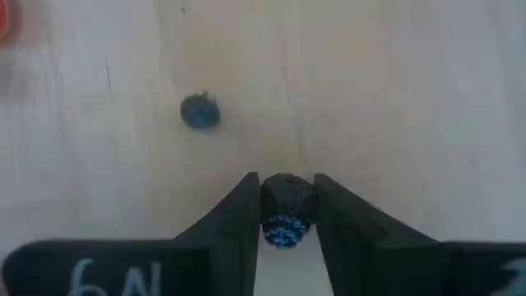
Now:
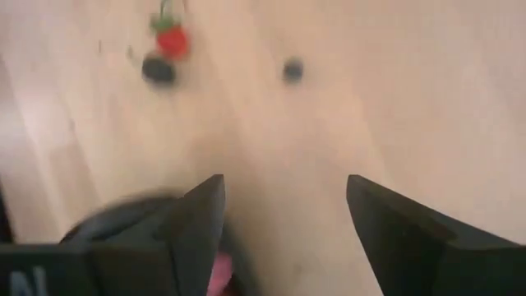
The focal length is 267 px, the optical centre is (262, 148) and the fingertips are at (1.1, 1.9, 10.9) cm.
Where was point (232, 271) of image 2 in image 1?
out of view
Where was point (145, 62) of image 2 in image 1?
out of view
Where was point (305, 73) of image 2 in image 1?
[222, 115]
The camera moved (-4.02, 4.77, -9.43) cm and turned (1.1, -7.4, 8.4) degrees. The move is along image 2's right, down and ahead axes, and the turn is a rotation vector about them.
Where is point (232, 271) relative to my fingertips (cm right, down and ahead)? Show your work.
In image 1: out of view, so can't triangulate
Estimated depth ~ 19.7 cm
Right of the camera ~ -2.3 cm
Down from the camera ~ 9.2 cm
From the fingertips = (right, down, depth) - fingertips = (-2.3, 9.2, 19.7) - (1.1, 1.9, 10.9) = (-3.4, 7.3, 8.8) cm
Between the fingers? no
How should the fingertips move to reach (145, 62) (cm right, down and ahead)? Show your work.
In image 1: out of view, so can't triangulate
Estimated depth ~ 21.9 cm
Right of the camera = (x - centre x) * depth / focal length = (145 - 262) * 21.9 / 267 = -9.6 cm
Down from the camera = (y - centre y) * depth / focal length = (62 - 148) * 21.9 / 267 = -7.1 cm
From the fingertips = (right, down, depth) - fingertips = (-9.6, -7.1, 21.9) - (1.1, 1.9, 10.9) = (-10.7, -9.0, 11.0) cm
Between the fingers? no
